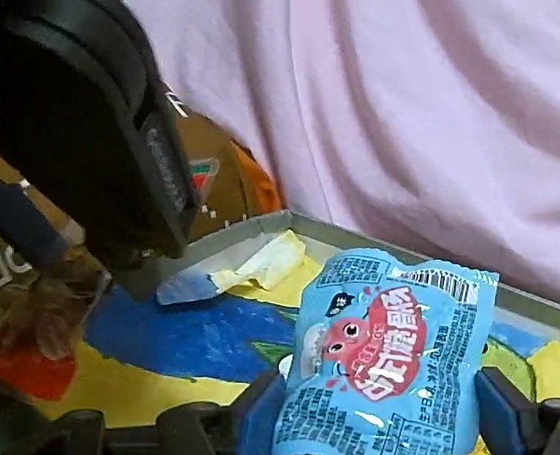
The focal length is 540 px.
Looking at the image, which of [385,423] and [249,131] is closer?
[385,423]

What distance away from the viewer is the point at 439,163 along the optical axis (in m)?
0.393

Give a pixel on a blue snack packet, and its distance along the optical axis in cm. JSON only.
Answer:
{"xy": [386, 365], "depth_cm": 13.3}

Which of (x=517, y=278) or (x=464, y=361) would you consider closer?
(x=464, y=361)

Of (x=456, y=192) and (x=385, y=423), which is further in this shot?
(x=456, y=192)

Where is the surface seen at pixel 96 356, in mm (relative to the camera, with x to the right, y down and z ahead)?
(-95, 63, 257)

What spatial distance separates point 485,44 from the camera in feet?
1.328

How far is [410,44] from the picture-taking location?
43.2cm

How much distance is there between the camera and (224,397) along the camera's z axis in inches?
10.06

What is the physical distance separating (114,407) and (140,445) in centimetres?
16.1

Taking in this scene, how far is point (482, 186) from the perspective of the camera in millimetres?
383

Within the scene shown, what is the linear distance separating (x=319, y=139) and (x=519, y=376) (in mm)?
248

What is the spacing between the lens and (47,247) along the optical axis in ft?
0.677

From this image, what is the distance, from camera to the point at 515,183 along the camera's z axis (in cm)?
38.3

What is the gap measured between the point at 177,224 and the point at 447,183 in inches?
11.29

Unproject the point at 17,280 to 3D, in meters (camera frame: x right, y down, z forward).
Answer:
(-0.132, 0.025, 0.246)

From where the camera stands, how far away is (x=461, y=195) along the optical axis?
1.248 feet

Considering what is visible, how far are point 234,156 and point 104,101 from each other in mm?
279
